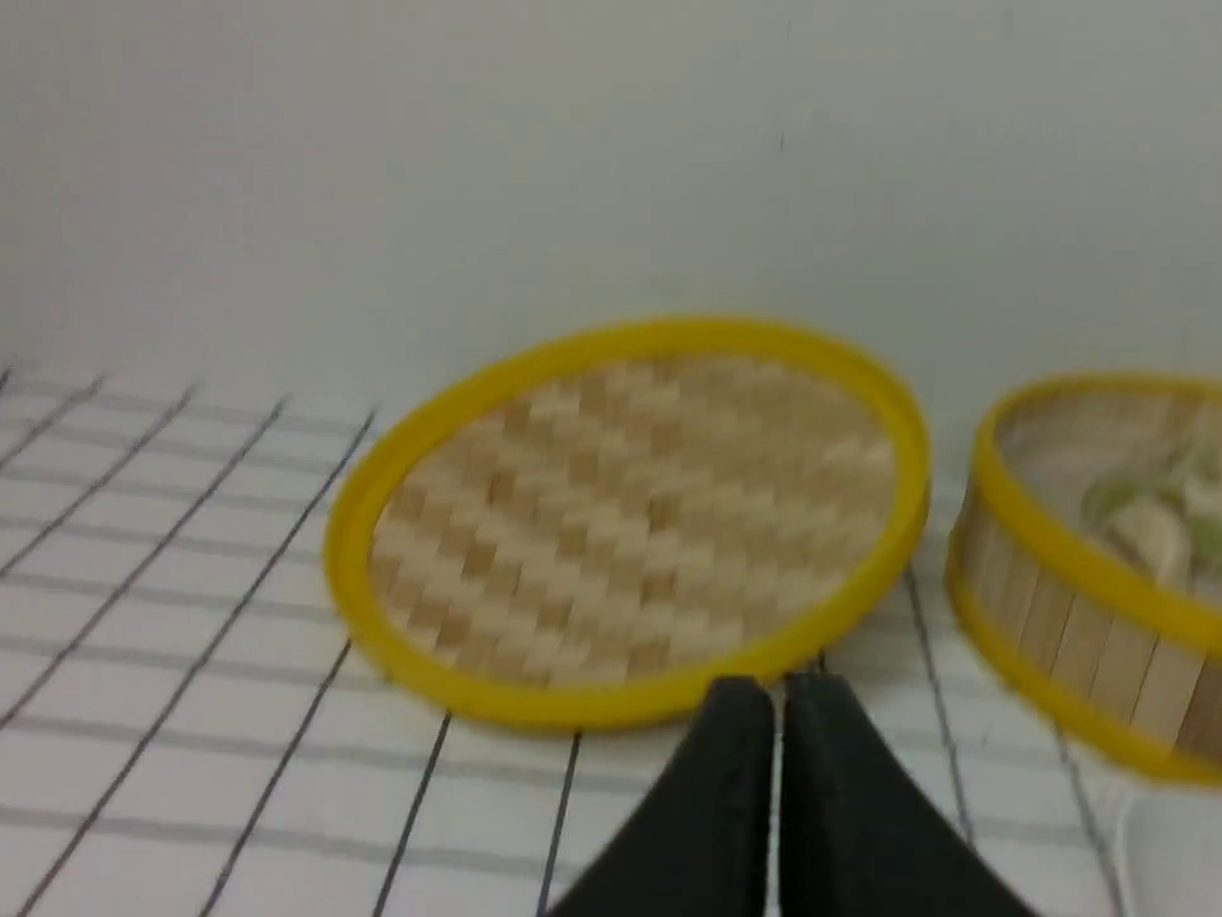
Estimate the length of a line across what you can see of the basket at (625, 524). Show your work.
True size: about 25.3 cm
Opposite edges: (341, 614), (924, 433)
Size in pixels = sqrt((924 - 341)^2 + (614 - 433)^2) = 610 px
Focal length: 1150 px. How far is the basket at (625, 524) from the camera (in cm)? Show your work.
Distance = focal length * true size / size in pixels = 1150 * 25.3 / 610 = 47.7 cm
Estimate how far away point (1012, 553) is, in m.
0.478
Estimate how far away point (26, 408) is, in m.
0.577
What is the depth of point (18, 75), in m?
0.543
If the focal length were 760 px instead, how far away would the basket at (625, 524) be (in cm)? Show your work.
Distance = focal length * true size / size in pixels = 760 * 25.3 / 610 = 31.5 cm
